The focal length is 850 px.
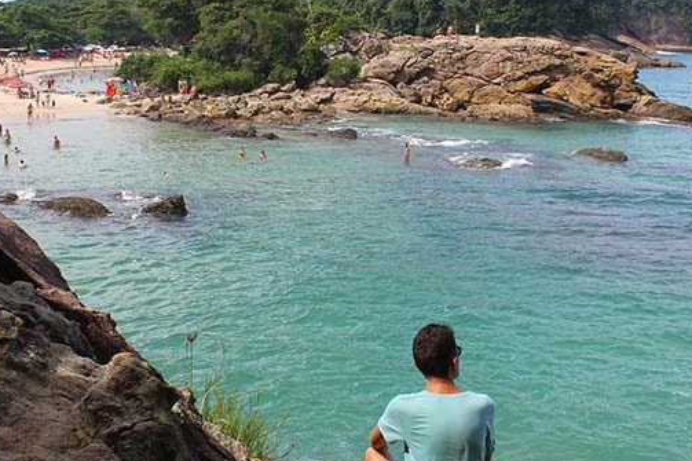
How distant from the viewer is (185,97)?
52528mm

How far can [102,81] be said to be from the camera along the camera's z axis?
70.4 meters

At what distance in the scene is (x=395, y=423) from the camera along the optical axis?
4552 millimetres

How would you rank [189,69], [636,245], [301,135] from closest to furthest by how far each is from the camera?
[636,245] → [301,135] → [189,69]

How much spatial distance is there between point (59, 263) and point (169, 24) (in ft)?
150

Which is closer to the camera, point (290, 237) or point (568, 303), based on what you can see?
point (568, 303)

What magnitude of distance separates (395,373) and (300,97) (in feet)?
128

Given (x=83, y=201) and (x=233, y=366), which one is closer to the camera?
(x=233, y=366)

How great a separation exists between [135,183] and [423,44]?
33719 mm

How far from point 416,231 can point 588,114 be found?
30670mm

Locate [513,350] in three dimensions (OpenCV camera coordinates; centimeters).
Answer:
(299, 213, 1502)

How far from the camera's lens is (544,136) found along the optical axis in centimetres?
4335

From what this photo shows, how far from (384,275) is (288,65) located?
3842 cm

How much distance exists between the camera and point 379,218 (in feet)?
82.6

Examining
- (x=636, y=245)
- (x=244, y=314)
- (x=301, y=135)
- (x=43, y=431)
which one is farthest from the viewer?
(x=301, y=135)

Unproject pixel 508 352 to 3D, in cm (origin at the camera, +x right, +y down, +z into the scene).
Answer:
(287, 216, 1489)

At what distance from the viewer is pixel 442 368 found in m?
4.44

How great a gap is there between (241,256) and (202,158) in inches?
593

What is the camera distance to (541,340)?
15441 millimetres

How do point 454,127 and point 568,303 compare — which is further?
point 454,127

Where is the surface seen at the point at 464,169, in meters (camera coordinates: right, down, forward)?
(4.68, -2.40, 33.42)

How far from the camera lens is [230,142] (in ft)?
128

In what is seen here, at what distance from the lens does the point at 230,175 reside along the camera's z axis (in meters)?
31.6
